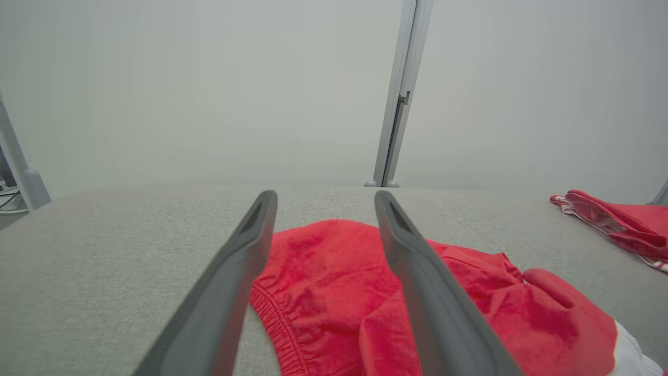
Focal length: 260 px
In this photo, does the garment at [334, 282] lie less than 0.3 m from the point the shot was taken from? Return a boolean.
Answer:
true
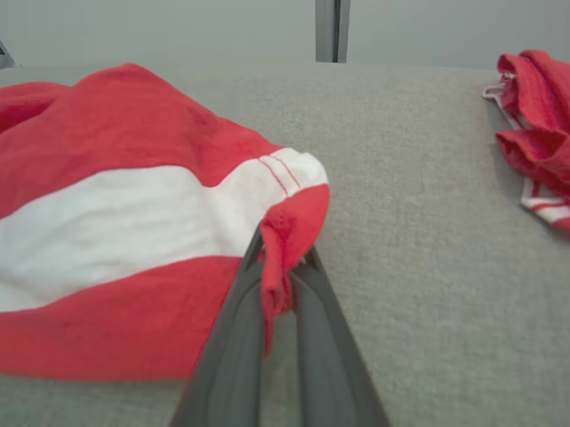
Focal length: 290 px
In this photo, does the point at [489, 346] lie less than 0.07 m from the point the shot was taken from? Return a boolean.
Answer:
false
